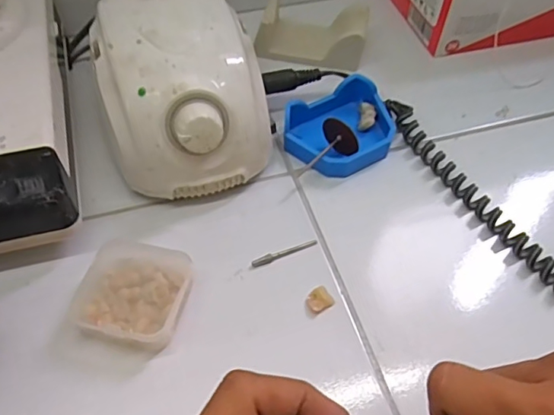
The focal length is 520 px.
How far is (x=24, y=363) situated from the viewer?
0.924ft

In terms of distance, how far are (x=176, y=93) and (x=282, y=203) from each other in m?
0.099

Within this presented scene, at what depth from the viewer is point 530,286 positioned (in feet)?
1.046

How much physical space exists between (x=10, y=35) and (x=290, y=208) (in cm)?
21.0

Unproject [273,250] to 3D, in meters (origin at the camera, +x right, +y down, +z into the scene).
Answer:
(-0.002, 0.027, 0.327)

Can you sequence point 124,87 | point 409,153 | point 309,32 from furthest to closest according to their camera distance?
point 309,32 → point 409,153 → point 124,87

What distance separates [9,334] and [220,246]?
127 mm

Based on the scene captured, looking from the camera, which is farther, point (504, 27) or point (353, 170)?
point (504, 27)

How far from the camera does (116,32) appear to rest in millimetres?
326

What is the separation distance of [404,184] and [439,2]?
16.1cm

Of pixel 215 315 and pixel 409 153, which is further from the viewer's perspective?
pixel 409 153

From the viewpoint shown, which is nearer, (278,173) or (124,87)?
(124,87)

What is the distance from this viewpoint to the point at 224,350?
29.0cm

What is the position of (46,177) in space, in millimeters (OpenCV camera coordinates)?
(-124, -16, 284)

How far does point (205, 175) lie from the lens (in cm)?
32.9

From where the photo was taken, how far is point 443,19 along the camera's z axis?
1.389ft

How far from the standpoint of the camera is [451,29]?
0.426 metres

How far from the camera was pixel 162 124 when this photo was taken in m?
0.311

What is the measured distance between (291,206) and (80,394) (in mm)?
168

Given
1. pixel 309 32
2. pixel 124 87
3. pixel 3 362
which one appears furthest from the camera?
pixel 309 32

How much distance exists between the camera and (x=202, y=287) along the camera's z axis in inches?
12.18

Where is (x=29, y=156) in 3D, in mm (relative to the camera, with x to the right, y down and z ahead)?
(-132, -27, 281)
